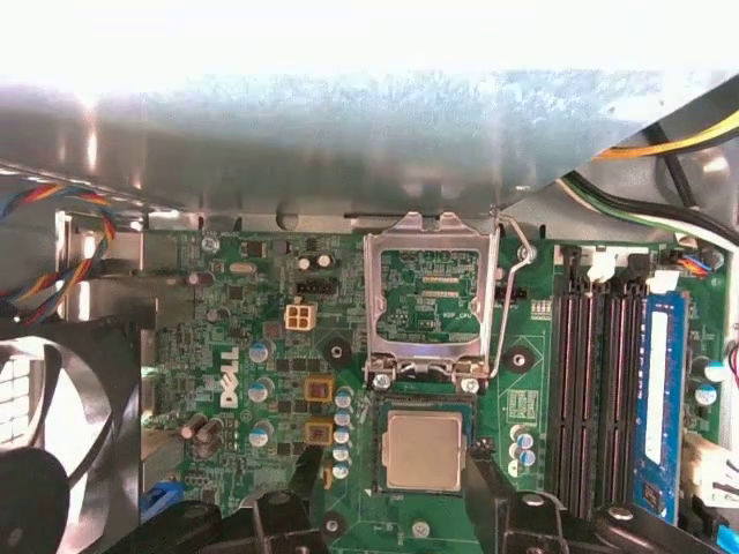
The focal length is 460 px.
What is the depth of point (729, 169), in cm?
18.7
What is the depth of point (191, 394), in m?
0.20
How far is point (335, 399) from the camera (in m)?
0.19
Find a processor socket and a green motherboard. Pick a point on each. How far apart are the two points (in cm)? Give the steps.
Processor socket: pixel (424, 443), depth ~ 18.4 cm
Green motherboard: pixel (252, 274), depth ~ 19.5 cm
Offset in the image plane ~ 10.0 cm
Depth offset = 19.5 - 18.4 = 1.1 cm
Straight-line distance = sqrt(offset in the image plane**2 + depth offset**2) = sqrt(10.0**2 + 1.1**2) = 10.1 cm
